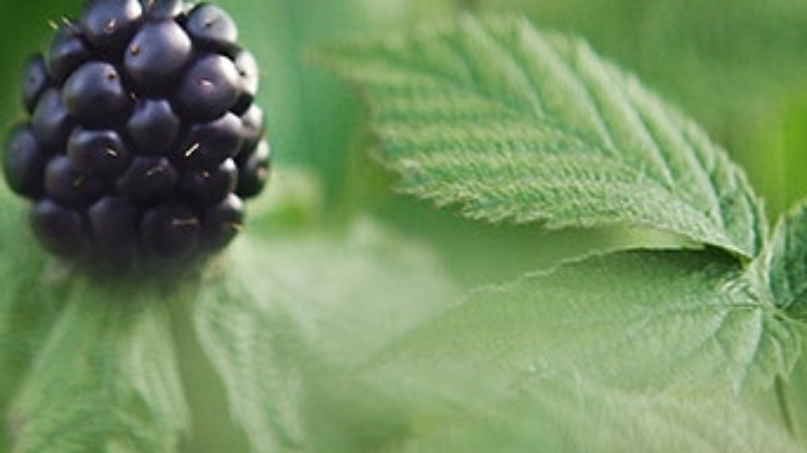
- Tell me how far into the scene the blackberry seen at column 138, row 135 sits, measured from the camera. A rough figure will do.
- 17 cm
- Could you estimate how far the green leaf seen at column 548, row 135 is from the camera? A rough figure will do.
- 17 cm
